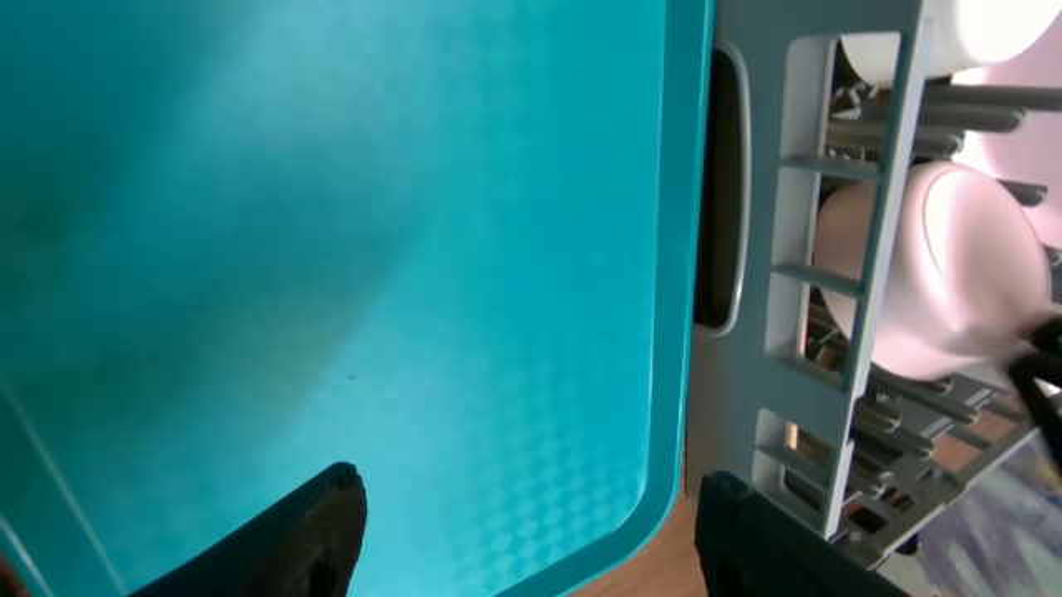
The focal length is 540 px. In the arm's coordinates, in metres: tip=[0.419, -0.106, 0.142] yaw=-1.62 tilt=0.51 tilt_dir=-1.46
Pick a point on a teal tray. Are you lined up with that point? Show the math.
Teal tray: at (352, 196)
Where the gripper would land: (351, 264)
Offset right in the image: about 0.003 m
Offset up in the image: about 0.027 m
Image right, in the arm's axes = (cos(yaw), sin(yaw)) = (cos(-1.62), sin(-1.62)) = (-0.049, -0.999)
Image up, in the arm's axes = (-sin(yaw), cos(yaw)) = (0.999, -0.049)
Move = offset right * image right + offset up * image up = 0.003 * (-0.049, -0.999) + 0.027 * (0.999, -0.049) = (0.027, -0.004) m
New position = tip + move = (0.419, -0.106) + (0.027, -0.004) = (0.446, -0.110) m
Distance to move = sqrt(0.027^2 + (-0.004)^2) = 0.027 m
Lined up (within 0.02 m)? 0.027 >= 0.02, so no
